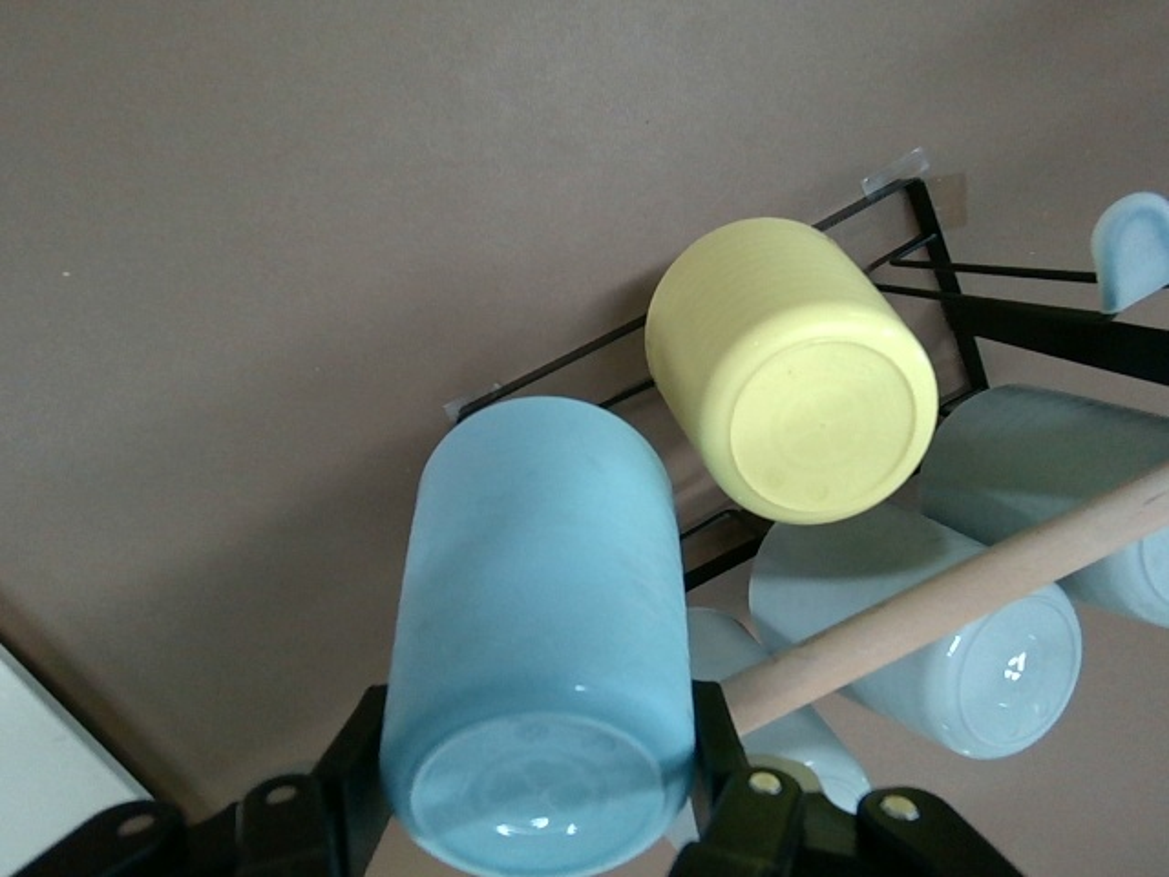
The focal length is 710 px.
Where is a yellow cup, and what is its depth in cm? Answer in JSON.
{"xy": [793, 368], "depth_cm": 16.1}
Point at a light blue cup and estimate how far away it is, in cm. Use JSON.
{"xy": [537, 638], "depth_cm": 12.2}
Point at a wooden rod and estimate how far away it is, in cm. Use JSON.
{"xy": [950, 603], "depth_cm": 17.0}
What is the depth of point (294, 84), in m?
0.273
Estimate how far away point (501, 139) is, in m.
0.289
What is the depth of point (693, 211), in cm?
30.7
